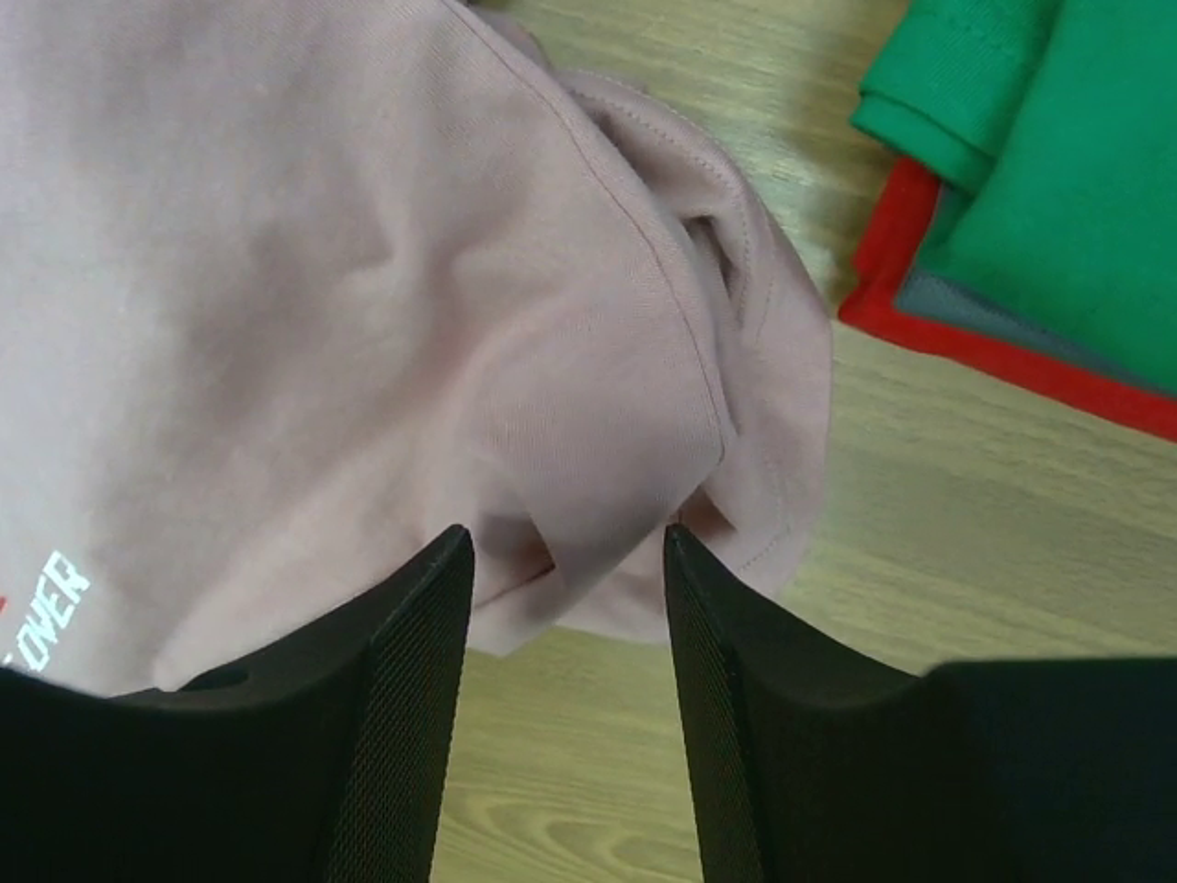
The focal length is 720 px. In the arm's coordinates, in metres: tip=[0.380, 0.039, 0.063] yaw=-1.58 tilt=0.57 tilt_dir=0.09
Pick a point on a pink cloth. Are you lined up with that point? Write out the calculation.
Pink cloth: pixel (361, 280)
Going straight down, the gripper lands at: (565, 533)
Gap right in the picture ≈ -0.042 m
Gap up in the picture ≈ 0.052 m
Picture right, in the arm's axes = (cos(yaw), sin(yaw)) = (cos(-1.58), sin(-1.58)) = (-0.009, -1.000)
Picture up, in the arm's axes = (-sin(yaw), cos(yaw)) = (1.000, -0.009)
Move = gap right · picture right + gap up · picture up = -0.042 · (-0.009, -1.000) + 0.052 · (1.000, -0.009) = (0.052, 0.042) m
New position = tip + move = (0.380, 0.039) + (0.052, 0.042) = (0.432, 0.081) m
Length of the move = √(0.052² + 0.042²) = 0.067 m
Lined up (within 0.02 m)? 0.067 ≥ 0.02, so no
